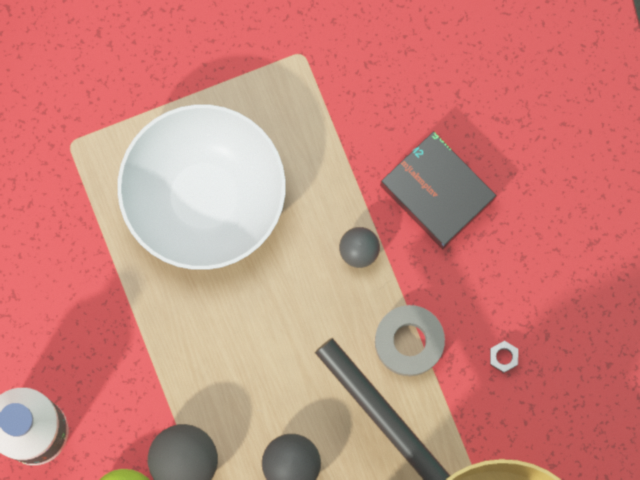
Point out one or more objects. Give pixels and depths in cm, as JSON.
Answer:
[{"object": "bowl", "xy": [201, 187], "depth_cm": 218.2}]

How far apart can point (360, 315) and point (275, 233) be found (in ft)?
0.378

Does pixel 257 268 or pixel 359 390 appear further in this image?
pixel 257 268

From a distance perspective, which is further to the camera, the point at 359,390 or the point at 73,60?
the point at 73,60

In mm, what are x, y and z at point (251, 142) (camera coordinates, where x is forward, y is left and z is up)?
(2164, 66, 94)

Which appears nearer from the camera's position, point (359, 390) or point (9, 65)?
point (359, 390)

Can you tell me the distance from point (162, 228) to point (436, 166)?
0.892 feet

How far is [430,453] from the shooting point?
2.052m

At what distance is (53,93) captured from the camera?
2.201 metres

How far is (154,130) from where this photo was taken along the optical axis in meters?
2.153

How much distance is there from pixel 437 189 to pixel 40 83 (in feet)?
1.329

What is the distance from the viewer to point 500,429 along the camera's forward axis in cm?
215.0

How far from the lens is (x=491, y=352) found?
2.148m

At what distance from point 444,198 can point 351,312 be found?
14.2 cm

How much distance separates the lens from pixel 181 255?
84.55 inches

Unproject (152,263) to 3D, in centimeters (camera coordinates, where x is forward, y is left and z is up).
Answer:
(217.5, 16.3, -2.3)

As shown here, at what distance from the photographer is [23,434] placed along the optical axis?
2.012m

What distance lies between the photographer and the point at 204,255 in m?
2.153
